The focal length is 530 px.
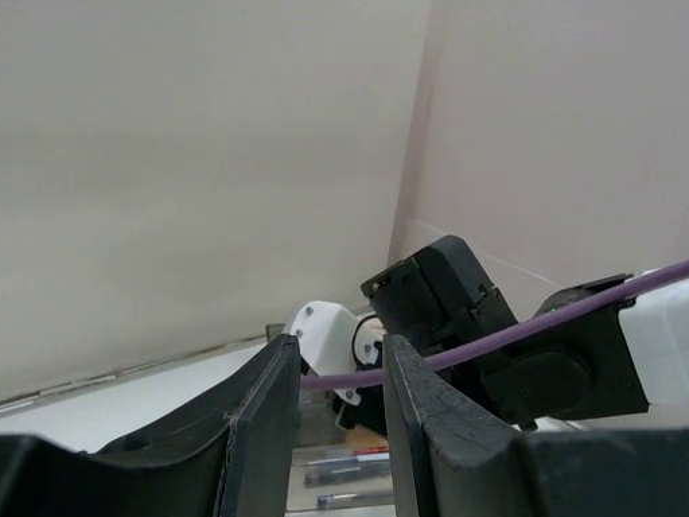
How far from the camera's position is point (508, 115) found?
73.2 centimetres

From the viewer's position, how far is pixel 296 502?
49.0 centimetres

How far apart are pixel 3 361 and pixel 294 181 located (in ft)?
1.313

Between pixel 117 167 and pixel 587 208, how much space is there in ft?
1.835

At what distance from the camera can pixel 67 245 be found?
0.561 meters

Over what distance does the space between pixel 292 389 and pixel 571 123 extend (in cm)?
64.2

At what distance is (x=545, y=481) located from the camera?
3.3cm

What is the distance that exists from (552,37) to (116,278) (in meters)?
0.609

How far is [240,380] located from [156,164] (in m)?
0.539

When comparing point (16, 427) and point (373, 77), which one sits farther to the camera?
point (373, 77)

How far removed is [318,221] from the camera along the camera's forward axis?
78.4 centimetres

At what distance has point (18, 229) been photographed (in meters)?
0.526

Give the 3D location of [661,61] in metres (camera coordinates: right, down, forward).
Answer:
(0.351, -0.218, 0.579)

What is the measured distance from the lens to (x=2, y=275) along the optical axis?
0.530m

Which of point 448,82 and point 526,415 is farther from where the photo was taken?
point 448,82

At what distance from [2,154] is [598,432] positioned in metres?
0.578

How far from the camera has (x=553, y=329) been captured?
0.890 ft

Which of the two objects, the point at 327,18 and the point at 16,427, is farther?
the point at 327,18

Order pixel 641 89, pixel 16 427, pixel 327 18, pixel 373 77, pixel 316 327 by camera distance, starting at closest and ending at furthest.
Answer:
1. pixel 316 327
2. pixel 16 427
3. pixel 641 89
4. pixel 327 18
5. pixel 373 77

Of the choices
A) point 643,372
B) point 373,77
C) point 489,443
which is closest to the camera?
point 489,443

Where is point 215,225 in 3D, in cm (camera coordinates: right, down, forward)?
(-16.2, -4.1, 67.2)

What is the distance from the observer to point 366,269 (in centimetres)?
89.7

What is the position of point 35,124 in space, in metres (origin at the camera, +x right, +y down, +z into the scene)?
(-0.289, -0.125, 0.504)
